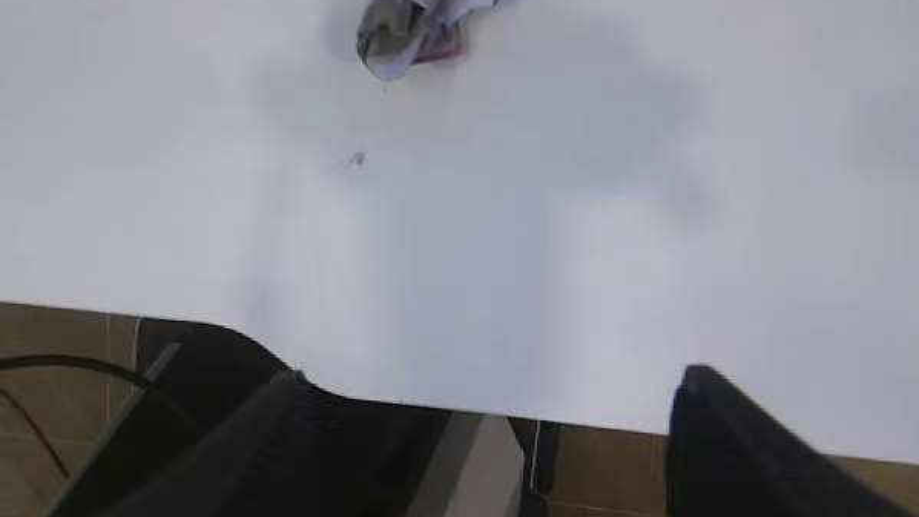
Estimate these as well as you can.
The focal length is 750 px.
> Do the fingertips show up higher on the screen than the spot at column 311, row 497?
yes
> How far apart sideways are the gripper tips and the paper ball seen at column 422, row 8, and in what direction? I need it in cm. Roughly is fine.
left 2 centimetres
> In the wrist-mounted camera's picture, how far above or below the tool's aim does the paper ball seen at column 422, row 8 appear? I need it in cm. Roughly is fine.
up 4 centimetres
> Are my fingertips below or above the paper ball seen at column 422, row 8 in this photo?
below
